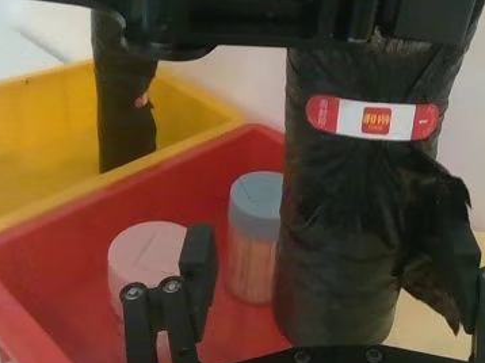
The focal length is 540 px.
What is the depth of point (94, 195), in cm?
34.5
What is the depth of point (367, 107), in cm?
14.6
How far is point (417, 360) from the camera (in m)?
0.112
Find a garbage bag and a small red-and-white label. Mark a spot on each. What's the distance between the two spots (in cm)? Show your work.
Garbage bag: pixel (122, 75), depth ≈ 41.7 cm
Small red-and-white label: pixel (400, 122), depth ≈ 14.9 cm
Gap in the image plane ≈ 17.0 cm
Depth gap = 41.7 - 14.9 = 26.8 cm
Distance = √(gap in the image plane² + depth gap²) = √(17.0² + 26.8²) = 31.7 cm
